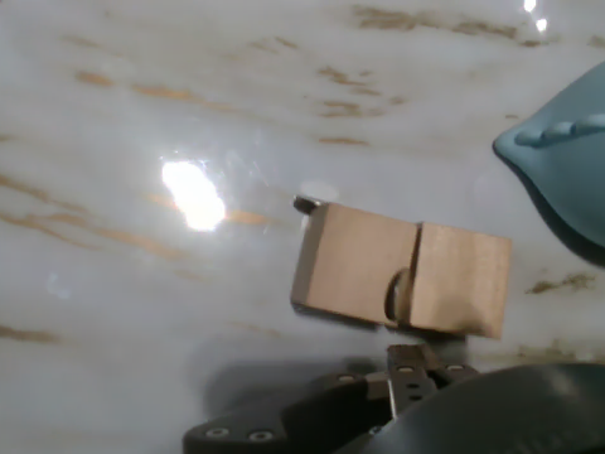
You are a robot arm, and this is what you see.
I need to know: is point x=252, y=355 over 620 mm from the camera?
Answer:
No.
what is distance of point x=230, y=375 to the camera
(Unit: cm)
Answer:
Roughly 30.7 cm from the viewpoint.
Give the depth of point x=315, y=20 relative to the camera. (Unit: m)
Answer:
Looks like 0.332 m.
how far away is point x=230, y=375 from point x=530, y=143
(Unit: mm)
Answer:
208 mm or so.
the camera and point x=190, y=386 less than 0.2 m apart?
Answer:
No.
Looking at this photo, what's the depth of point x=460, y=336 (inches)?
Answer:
I'd estimate 12.9 in.
